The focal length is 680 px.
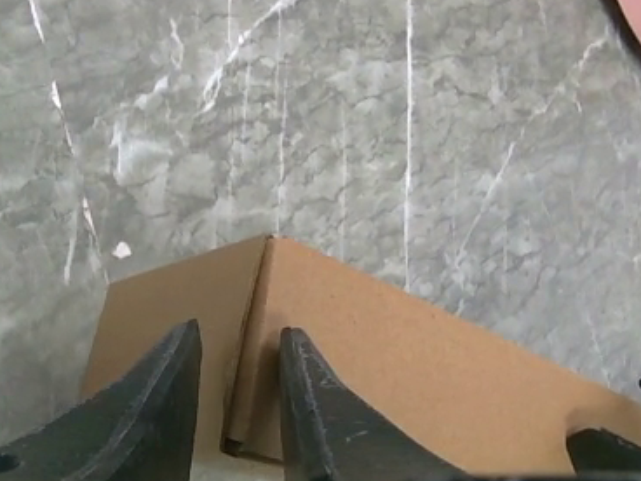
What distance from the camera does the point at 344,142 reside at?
30.7 cm

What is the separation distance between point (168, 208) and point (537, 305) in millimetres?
225

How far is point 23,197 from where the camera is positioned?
0.211 meters

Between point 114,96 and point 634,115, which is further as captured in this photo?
point 634,115

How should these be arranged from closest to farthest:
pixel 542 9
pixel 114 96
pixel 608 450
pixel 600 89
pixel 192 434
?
pixel 192 434 < pixel 608 450 < pixel 114 96 < pixel 542 9 < pixel 600 89

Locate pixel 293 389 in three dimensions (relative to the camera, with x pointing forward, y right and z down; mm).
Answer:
(106, -4, 23)

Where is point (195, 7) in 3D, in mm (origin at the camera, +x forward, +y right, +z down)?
(268, -49, -92)

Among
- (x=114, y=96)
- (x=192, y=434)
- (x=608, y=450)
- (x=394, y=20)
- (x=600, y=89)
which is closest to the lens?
(x=192, y=434)

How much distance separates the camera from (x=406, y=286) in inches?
12.49

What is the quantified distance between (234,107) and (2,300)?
0.388ft

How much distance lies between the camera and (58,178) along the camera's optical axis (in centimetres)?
22.0

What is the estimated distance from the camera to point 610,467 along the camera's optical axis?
0.670 feet

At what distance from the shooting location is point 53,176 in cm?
21.9

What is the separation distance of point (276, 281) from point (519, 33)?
1.052 ft

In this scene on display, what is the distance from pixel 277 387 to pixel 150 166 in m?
0.122

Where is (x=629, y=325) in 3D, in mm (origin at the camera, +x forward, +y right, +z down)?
(442, 193, 53)

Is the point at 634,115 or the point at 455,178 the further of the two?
the point at 634,115

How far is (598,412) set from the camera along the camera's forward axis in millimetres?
224

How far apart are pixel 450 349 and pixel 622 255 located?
0.308m

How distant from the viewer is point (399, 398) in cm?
17.1

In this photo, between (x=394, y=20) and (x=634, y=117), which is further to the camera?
(x=634, y=117)

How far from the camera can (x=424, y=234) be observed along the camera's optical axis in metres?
0.331

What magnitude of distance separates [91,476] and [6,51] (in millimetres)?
188
